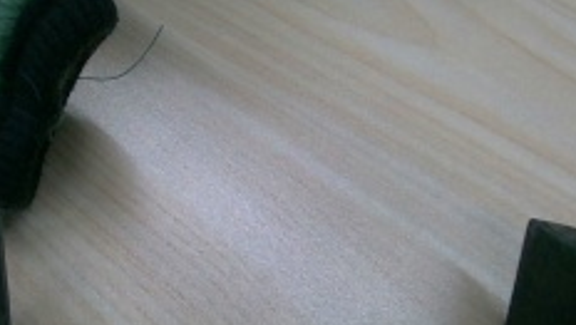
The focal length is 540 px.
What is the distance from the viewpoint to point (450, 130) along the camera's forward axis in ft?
0.413

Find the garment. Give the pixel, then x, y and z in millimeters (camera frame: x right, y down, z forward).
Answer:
(38, 85), at (-38, -12, 78)

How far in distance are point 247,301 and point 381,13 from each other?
82 millimetres

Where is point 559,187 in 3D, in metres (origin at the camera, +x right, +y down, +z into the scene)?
(0.056, 0.005, 0.122)

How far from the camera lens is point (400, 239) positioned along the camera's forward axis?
110 millimetres

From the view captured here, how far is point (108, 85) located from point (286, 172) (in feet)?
0.149

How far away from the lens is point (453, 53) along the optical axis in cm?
13.8

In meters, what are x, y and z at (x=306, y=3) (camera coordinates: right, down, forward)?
(0.004, -0.040, 0.141)

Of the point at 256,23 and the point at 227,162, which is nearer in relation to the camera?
the point at 227,162

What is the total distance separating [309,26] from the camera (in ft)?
0.450

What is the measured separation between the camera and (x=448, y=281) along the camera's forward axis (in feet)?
0.351

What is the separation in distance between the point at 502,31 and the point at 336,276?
0.262 feet

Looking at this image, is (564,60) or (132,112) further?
(564,60)

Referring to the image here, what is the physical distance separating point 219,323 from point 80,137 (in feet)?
0.165

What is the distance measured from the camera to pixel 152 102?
11.9 centimetres

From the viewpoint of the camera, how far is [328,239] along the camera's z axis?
10.8 centimetres

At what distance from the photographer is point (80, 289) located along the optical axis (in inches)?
3.75
